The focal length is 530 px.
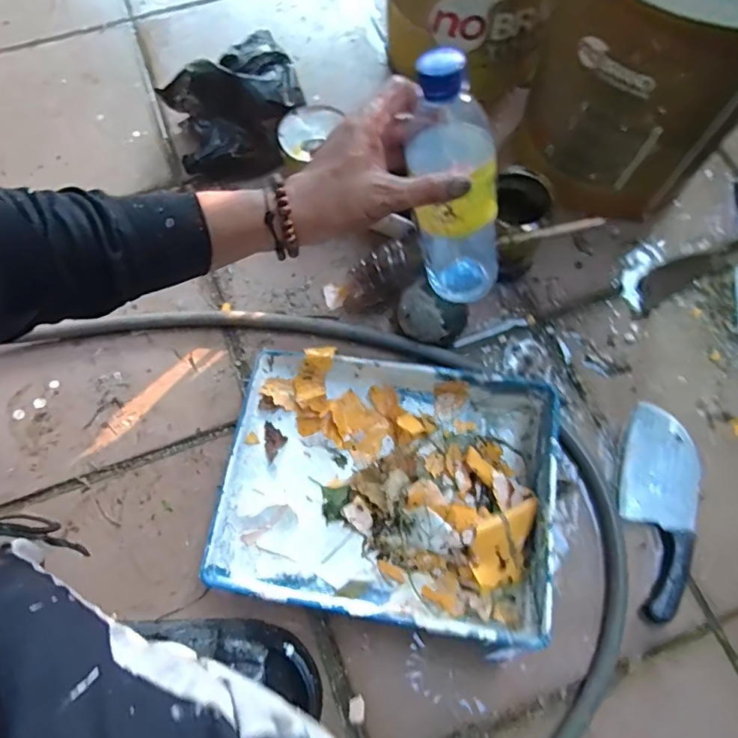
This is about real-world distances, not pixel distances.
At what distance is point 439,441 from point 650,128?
0.446 meters

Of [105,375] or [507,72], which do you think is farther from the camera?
[507,72]

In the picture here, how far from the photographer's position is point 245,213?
373mm

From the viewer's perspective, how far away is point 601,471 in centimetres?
64.3

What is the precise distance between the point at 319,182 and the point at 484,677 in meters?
0.519

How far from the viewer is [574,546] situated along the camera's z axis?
23.94 inches

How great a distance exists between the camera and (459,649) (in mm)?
577

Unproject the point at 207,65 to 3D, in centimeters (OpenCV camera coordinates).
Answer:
(-22.7, -42.7, 74.8)

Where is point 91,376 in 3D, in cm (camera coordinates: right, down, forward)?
(-36.4, 0.9, 69.9)

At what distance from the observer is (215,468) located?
657mm

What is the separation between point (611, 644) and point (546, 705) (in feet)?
0.302

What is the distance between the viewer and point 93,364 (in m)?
0.705

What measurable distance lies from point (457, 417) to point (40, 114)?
0.875 m

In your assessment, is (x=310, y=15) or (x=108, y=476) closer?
(x=108, y=476)

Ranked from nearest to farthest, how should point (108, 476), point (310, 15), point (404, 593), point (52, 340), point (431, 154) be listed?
1. point (431, 154)
2. point (404, 593)
3. point (108, 476)
4. point (52, 340)
5. point (310, 15)

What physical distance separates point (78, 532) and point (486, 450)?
0.493 metres

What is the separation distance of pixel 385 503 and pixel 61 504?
0.389 meters

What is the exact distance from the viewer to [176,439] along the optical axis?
670mm

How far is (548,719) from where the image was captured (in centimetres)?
54.7

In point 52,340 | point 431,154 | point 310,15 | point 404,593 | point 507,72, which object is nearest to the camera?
point 431,154

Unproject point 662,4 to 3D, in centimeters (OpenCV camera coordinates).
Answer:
(27.8, -34.6, 50.5)

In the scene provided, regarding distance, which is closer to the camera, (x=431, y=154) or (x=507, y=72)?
(x=431, y=154)

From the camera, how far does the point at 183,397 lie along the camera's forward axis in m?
0.689
